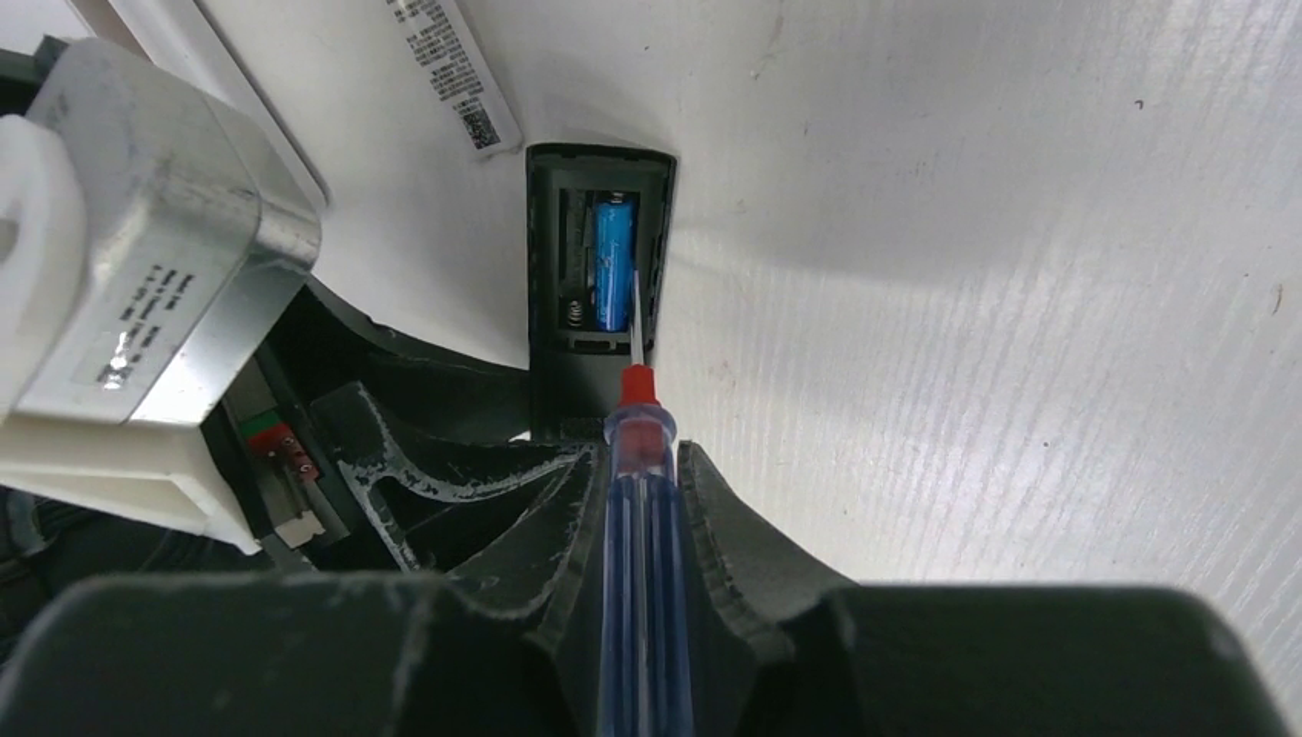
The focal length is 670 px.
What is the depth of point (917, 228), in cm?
15.9
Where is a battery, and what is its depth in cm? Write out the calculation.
Position in the image: (616, 214)
Edges: (614, 195), (614, 330)
Apparent size = 330 − 195 = 135 px
Real size ≈ 4.0 cm
Distance = focal length × real size / apparent size = 670 × 4.0 / 135 = 19.9 cm
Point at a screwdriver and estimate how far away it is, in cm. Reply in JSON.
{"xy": [644, 702], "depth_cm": 9.6}
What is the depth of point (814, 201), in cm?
16.7
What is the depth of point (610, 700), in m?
0.095
